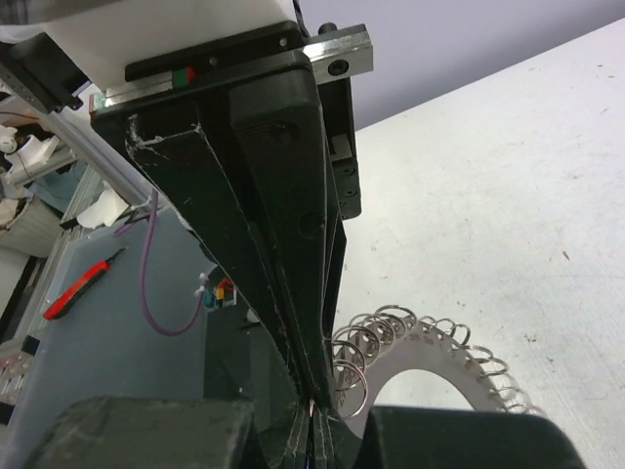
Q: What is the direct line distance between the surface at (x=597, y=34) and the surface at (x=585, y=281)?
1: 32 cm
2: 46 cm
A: 2: 46 cm
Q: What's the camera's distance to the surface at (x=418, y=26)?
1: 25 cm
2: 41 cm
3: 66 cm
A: 3: 66 cm
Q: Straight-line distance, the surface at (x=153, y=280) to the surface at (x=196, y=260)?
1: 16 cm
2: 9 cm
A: 2: 9 cm
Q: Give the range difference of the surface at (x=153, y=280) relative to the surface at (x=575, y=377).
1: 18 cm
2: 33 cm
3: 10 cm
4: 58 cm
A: 2: 33 cm
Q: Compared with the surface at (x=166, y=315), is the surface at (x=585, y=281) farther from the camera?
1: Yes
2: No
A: 2: No
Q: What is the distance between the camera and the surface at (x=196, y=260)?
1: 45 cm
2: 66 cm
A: 2: 66 cm
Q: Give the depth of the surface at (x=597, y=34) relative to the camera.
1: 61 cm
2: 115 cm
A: 1: 61 cm
